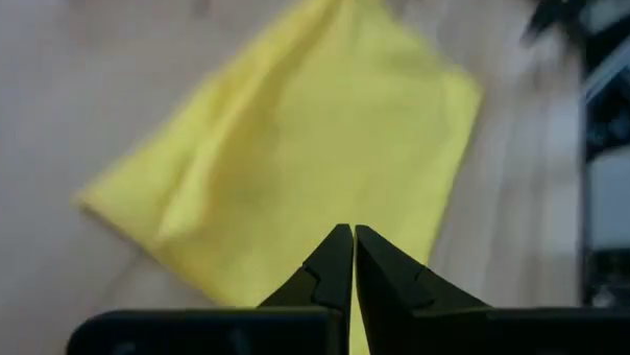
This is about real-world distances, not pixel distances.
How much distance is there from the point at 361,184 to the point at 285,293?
0.190m

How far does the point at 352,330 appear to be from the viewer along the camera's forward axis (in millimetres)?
208

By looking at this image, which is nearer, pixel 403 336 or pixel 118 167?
pixel 403 336

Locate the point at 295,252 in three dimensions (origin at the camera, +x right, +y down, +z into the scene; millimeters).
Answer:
(-12, 46, 207)

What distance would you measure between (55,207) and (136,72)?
8.4cm

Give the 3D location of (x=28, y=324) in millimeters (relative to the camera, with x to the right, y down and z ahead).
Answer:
(-119, 61, 142)

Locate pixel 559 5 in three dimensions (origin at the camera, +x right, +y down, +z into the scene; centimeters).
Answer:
(18.5, -13.0, 24.9)

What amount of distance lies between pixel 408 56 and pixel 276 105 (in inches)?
6.31

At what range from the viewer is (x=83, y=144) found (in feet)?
0.559

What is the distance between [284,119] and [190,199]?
84 mm

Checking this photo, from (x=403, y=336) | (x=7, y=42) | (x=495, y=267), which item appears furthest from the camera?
(x=495, y=267)

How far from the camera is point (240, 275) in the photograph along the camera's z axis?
18.8cm

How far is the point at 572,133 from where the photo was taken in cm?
44.8

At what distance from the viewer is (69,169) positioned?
0.164m

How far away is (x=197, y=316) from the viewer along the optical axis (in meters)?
0.035

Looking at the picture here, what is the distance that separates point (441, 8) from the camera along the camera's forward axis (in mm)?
379

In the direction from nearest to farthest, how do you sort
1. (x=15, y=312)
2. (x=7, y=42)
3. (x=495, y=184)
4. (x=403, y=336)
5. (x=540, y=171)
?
(x=403, y=336) < (x=15, y=312) < (x=7, y=42) < (x=495, y=184) < (x=540, y=171)

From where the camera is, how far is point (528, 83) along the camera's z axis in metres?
0.429

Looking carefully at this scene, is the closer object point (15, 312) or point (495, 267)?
point (15, 312)

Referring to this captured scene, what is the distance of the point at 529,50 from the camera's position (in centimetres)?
45.9

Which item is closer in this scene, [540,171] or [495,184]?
[495,184]

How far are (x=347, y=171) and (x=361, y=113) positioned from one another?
0.054 metres

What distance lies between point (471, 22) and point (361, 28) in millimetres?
190
